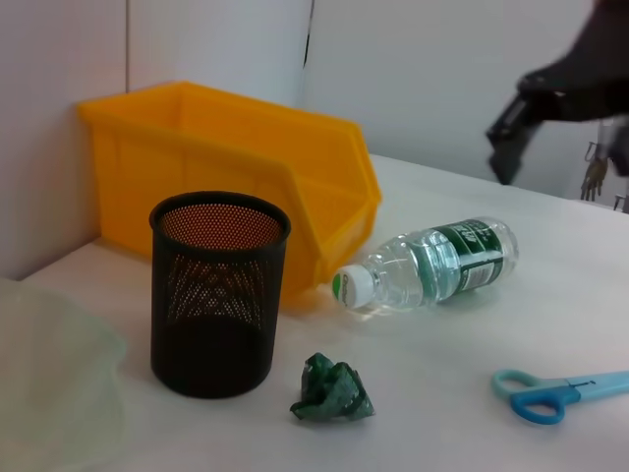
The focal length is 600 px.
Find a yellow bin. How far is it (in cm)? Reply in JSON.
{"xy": [169, 140], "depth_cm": 43.5}
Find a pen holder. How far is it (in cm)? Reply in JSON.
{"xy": [219, 241], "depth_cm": 39.5}
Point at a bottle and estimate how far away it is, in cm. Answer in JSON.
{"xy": [423, 267], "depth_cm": 45.9}
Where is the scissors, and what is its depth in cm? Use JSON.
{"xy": [553, 393], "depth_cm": 40.0}
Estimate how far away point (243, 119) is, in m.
0.551
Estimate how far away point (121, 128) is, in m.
0.452
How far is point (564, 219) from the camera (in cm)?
71.3
